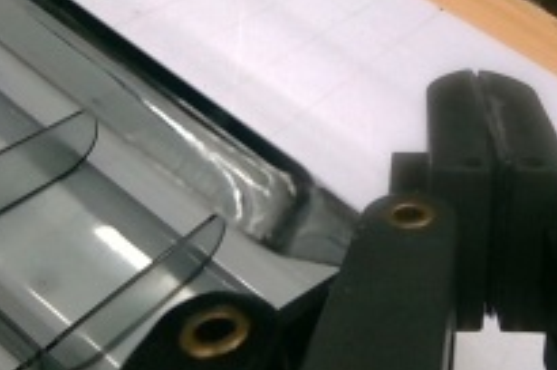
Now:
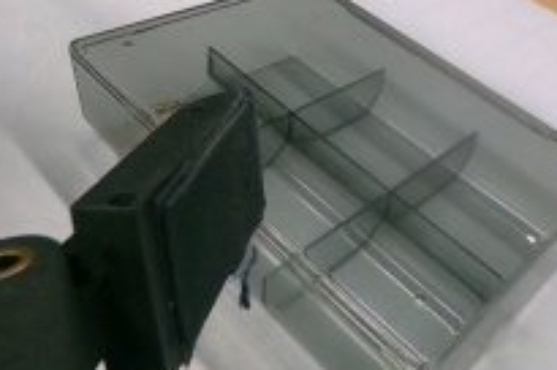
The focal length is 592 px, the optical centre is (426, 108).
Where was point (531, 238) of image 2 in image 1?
hidden
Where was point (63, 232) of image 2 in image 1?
out of view
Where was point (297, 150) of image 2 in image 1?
out of view
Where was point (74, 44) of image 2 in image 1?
out of view
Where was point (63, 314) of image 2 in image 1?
on the gripper
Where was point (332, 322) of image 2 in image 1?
out of view
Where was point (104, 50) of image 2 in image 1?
out of view
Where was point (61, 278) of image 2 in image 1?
on the gripper
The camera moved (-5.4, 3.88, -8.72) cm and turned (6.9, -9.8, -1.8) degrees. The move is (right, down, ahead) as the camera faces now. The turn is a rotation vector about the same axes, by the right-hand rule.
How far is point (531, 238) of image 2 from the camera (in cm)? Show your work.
Match in image 1: hidden, so can't triangulate
Estimated depth: about 25.9 cm
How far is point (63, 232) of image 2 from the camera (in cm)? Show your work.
Match in image 1: out of view, so can't triangulate
Estimated depth: about 21.4 cm
